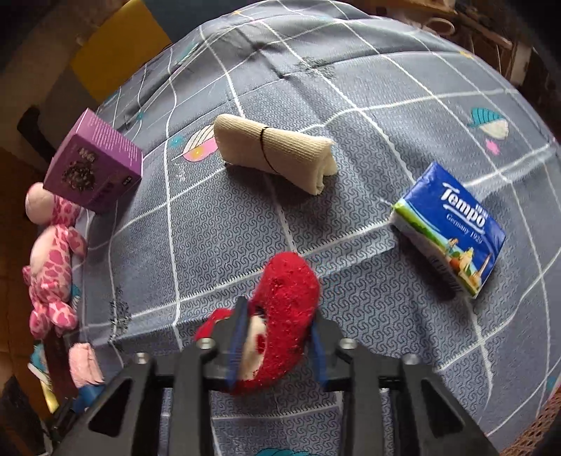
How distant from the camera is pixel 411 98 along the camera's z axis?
0.15m

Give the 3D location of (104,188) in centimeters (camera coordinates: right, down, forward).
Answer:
(-22.3, -7.4, 20.8)

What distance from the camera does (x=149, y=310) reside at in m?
0.17

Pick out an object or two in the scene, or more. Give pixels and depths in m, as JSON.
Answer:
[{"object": "tissue pack", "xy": [452, 227], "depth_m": 0.091}, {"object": "red toy", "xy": [284, 315], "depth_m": 0.091}]

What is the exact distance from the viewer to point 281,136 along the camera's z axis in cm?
12.4

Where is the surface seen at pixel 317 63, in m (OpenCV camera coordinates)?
(0.053, -0.229, 0.196)

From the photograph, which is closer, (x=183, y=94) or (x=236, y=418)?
(x=236, y=418)

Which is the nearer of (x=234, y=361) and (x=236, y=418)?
(x=234, y=361)

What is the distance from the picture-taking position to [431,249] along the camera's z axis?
0.327 feet

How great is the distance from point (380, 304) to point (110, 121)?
2.205 ft

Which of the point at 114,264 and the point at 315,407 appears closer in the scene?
the point at 315,407

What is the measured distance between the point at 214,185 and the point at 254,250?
0.08 m

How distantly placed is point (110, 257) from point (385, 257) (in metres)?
0.28

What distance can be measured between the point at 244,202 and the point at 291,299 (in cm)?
10.2

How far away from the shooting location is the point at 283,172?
14.3 centimetres

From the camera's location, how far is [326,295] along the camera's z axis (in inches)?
5.06

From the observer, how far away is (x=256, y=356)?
0.09m

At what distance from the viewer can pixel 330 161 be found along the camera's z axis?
0.13 metres
